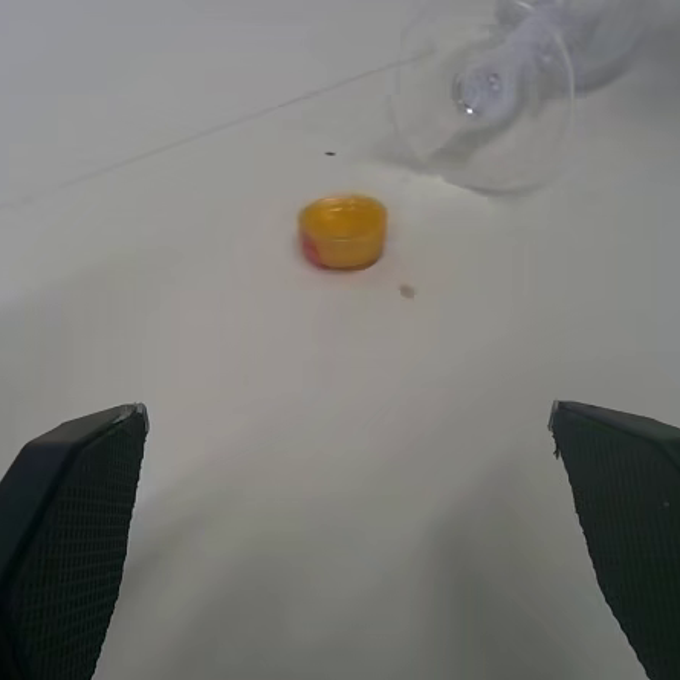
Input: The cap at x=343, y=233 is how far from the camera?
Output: 20.2 centimetres
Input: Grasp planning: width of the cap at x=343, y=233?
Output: 2.8 centimetres
